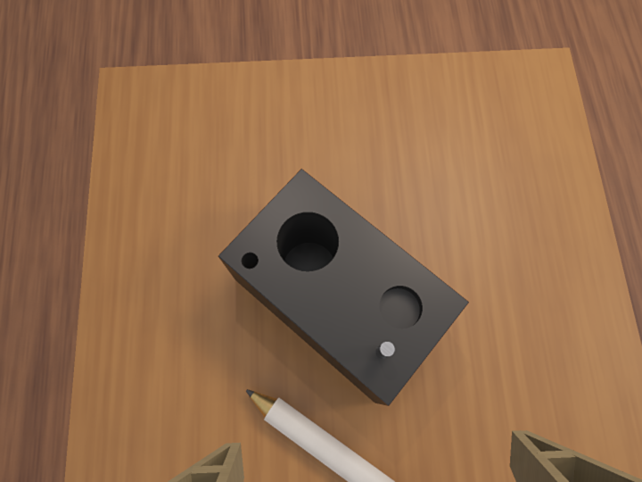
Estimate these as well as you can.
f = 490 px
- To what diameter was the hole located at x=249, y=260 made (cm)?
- roughly 1 centimeter
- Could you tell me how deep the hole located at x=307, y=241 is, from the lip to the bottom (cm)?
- roughly 6 centimeters
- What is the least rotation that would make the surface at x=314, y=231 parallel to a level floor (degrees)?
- roughly 90 degrees
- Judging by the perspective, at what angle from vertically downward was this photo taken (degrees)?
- roughly 17 degrees
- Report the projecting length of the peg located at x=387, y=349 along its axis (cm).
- roughly 2 centimeters
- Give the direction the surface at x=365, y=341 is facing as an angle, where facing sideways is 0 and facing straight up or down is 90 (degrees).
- roughly 90 degrees
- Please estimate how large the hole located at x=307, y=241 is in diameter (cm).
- roughly 4 centimeters
